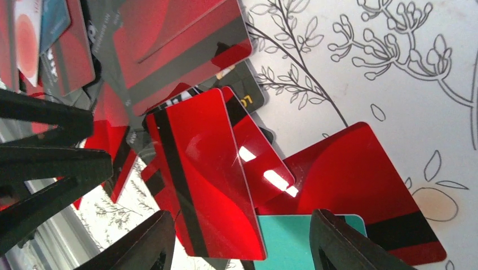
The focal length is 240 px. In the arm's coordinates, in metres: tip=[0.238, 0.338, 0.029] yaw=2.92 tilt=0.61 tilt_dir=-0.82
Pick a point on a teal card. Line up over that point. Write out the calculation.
Teal card: at (284, 229)
Going straight down, the gripper lands at: (265, 206)
Gap right in the picture ≈ 0.009 m
Gap up in the picture ≈ -0.009 m
Picture right, in the arm's axes = (cos(yaw), sin(yaw)) = (cos(2.92), sin(2.92)) = (-0.976, 0.220)
Picture up, in the arm's axes = (-sin(yaw), cos(yaw)) = (-0.220, -0.976)
Move = gap right × picture right + gap up × picture up = 0.009 × (-0.976, 0.220) + (-0.009) × (-0.220, -0.976) = (-0.007, 0.011) m
Target = tip + move = (0.238, 0.338) + (-0.007, 0.011) = (0.231, 0.349) m
Distance to move = √((-0.007)² + 0.011²) = 0.013 m
Lined up already (within 0.02 m)? 0.013 < 0.02, so yes
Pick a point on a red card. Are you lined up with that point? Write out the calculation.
Red card: at (349, 182)
Going straight down, the gripper lands at: (265, 206)
Gap right in the picture ≈ 0.035 m
Gap up in the picture ≈ 0.016 m
Picture right, in the arm's axes = (cos(yaw), sin(yaw)) = (cos(2.92), sin(2.92)) = (-0.976, 0.220)
Picture up, in the arm's axes = (-sin(yaw), cos(yaw)) = (-0.220, -0.976)
Move = gap right × picture right + gap up × picture up = 0.035 × (-0.976, 0.220) + 0.016 × (-0.220, -0.976) = (-0.038, -0.008) m
Target = tip + move = (0.238, 0.338) + (-0.038, -0.008) = (0.200, 0.330) m
Distance to move = √((-0.038)² + (-0.008)²) = 0.039 m
Lined up (within 0.02 m)? 0.039 ≥ 0.02, so no
